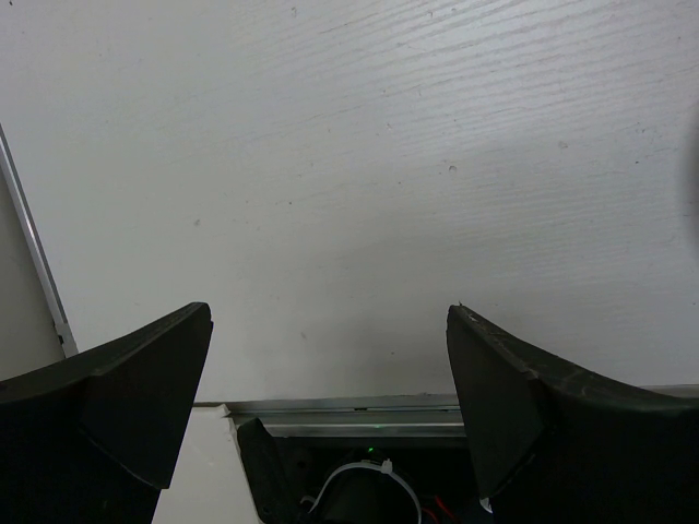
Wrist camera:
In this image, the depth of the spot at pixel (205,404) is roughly 13.0 in.
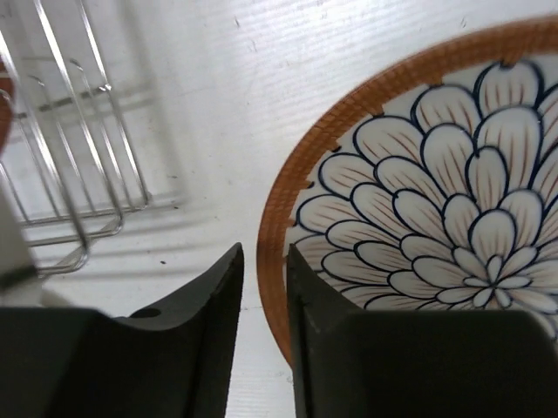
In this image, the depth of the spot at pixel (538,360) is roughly 1.2 in.
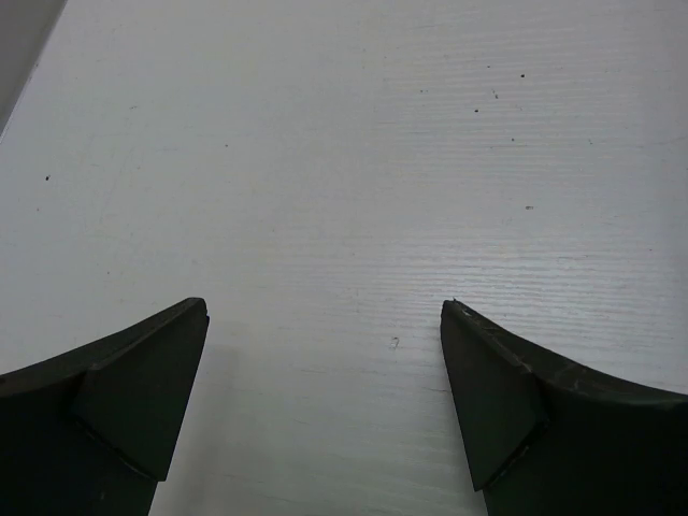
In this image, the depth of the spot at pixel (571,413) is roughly 2.6 in.
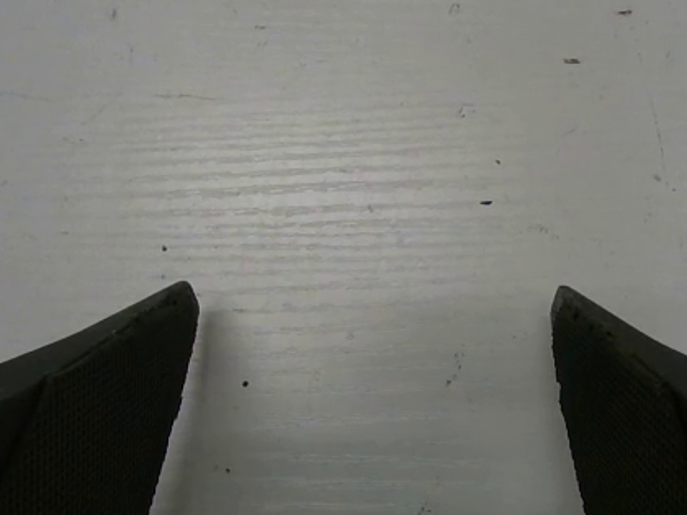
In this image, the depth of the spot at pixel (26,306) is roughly 6.5 in.
